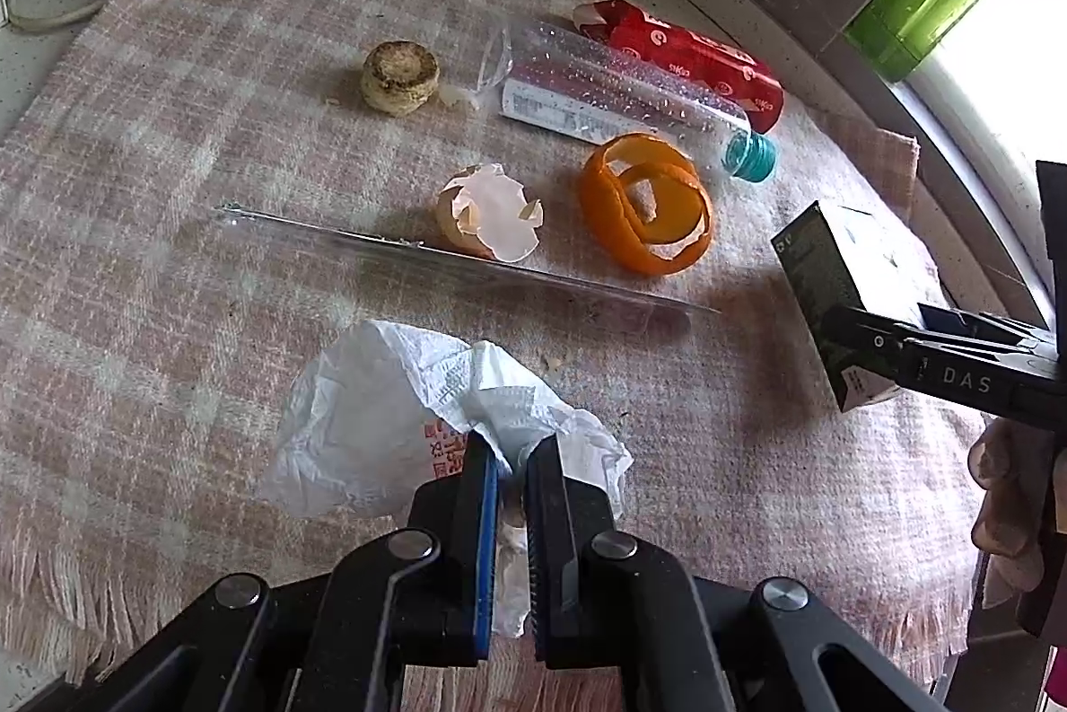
If the image were displayed upside down on a monitor, which of the red snack wrapper or the broken eggshell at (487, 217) would a viewer see further up the screen? the broken eggshell
If you spun the picture half a turn, which of the red snack wrapper or the broken eggshell would sit lower in the frame? the red snack wrapper
